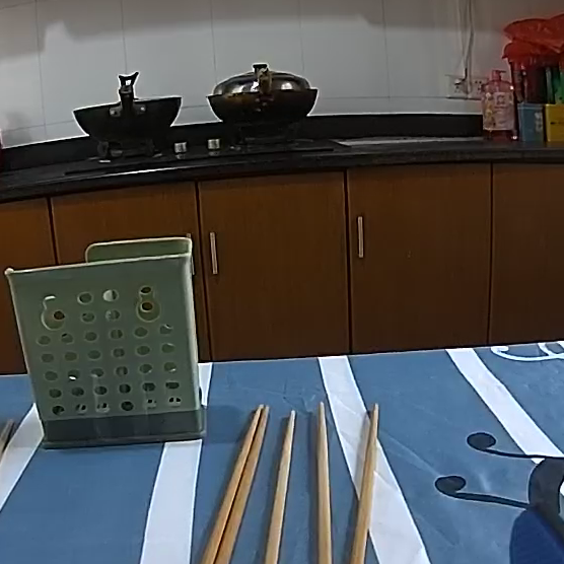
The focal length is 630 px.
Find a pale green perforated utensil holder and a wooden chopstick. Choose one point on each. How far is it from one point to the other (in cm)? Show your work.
Pale green perforated utensil holder: at (108, 328), depth: about 44.0 cm
Wooden chopstick: at (283, 475), depth: about 41.4 cm
Offset in the image plane: about 16.0 cm
Depth offset = 44.0 - 41.4 = 2.6 cm
Distance = sqrt(offset in the image plane^2 + depth offset^2) = sqrt(16.0^2 + 2.6^2) = 16.2 cm
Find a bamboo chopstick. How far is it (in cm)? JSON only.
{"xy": [209, 552], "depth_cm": 33.5}
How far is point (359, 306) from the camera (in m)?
1.68
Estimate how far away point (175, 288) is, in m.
0.43
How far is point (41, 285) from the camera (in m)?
0.42
